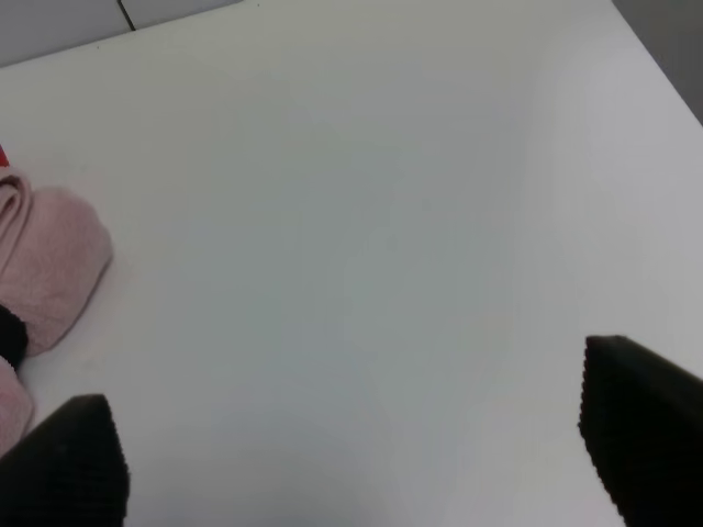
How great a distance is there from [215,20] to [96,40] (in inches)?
4.36

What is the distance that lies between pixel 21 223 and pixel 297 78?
23.3cm

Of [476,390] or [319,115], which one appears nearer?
[476,390]

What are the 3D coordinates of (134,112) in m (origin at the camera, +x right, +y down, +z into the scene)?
(-0.163, -0.118, 0.508)

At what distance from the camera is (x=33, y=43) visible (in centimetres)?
57.8

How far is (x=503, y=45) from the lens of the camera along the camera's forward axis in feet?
1.60

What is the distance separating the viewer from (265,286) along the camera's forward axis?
382mm

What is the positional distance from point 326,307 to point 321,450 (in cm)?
8.2

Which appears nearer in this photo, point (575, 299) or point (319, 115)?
point (575, 299)

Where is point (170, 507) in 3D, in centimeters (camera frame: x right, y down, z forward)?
(-8.3, 11.2, 31.2)

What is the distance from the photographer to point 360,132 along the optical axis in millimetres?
453

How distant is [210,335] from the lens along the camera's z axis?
14.44 inches

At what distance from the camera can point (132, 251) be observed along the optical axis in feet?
1.36

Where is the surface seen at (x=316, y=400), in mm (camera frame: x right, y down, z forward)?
(-16, 66, 332)

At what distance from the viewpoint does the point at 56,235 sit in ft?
1.20

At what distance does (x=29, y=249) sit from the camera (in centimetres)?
35.6

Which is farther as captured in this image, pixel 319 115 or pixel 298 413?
pixel 319 115

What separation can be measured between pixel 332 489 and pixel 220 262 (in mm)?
157

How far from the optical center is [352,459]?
31.1 centimetres

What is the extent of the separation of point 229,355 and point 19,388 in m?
0.10

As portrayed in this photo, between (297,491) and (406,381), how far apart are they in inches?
2.92
